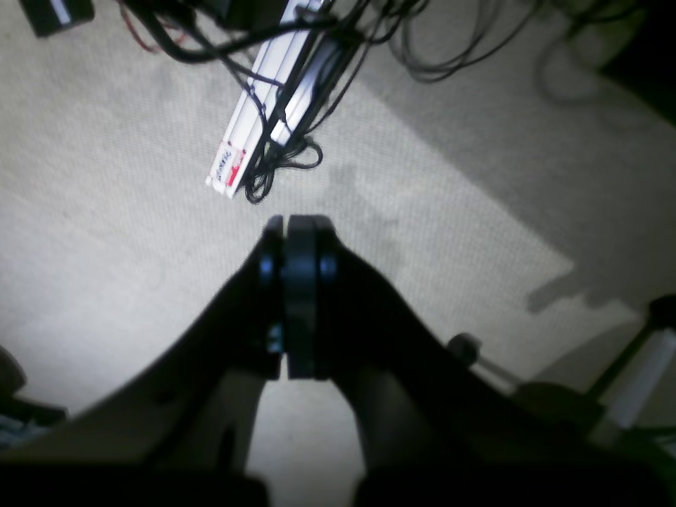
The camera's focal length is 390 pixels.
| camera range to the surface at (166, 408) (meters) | 0.05 |
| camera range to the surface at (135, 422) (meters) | 0.05 |
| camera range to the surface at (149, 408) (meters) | 0.05 |
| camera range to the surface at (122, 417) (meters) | 0.05 |
